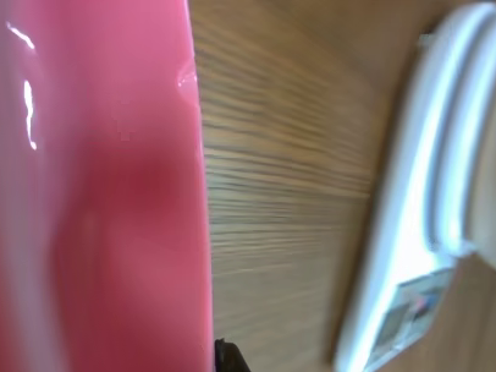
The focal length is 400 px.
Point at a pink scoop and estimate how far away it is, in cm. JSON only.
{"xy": [16, 277], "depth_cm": 7.4}
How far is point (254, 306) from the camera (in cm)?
15.1
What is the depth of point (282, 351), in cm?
17.6
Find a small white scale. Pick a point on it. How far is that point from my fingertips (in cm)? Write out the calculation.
Where the fingertips would meet: at (211, 361), depth ≈ 9.5 cm
Small white scale: at (415, 246), depth ≈ 21.2 cm
Ahead = object depth − fingertip depth = 21.2 − 9.5 = 11.7 cm
Right of the fingertips ≈ 10.9 cm
Down from the fingertips ≈ -2.0 cm
Straight-line distance = √(ahead² + right² + down²) = √(11.7² + 10.9² + (-2.0)²) = 16.1 cm
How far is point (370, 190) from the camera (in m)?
0.208
